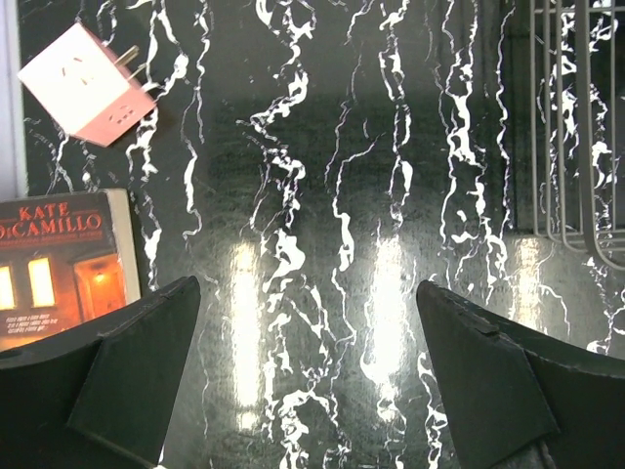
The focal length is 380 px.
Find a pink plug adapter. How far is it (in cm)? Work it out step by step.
Location: (88, 83)
Edge pixels: (52, 118), (117, 62)
Size in pixels = √((117 - 52)² + (118 - 62)²) = 86 px
Real size ≈ 6.4 cm
Distance = focal length · real size / size in pixels = 380 · 6.4 / 86 = 28.3 cm
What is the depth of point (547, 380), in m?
0.07
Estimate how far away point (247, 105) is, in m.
0.34
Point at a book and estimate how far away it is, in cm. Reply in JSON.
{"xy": [59, 264], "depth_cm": 32.8}
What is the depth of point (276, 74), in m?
0.34
